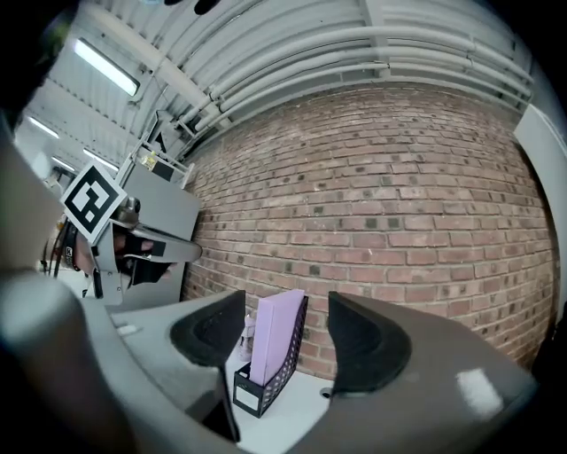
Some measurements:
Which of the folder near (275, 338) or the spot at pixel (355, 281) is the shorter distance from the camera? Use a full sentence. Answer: Looking at the folder near (275, 338) and the spot at pixel (355, 281), what sits nearer the lens is the folder near (275, 338).
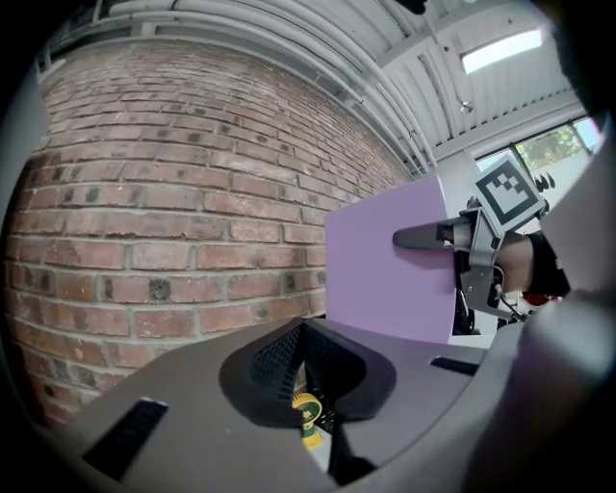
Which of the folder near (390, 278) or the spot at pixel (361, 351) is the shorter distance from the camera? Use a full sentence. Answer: Looking at the folder near (390, 278) and the spot at pixel (361, 351), what sits nearer the lens is the spot at pixel (361, 351).
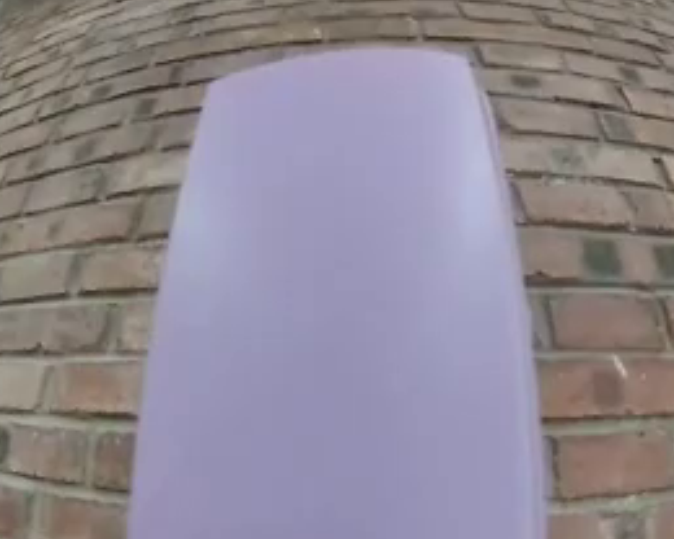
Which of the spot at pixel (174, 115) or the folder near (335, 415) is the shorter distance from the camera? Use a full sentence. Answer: Looking at the spot at pixel (174, 115) and the folder near (335, 415), what sits nearer the lens is the folder near (335, 415).
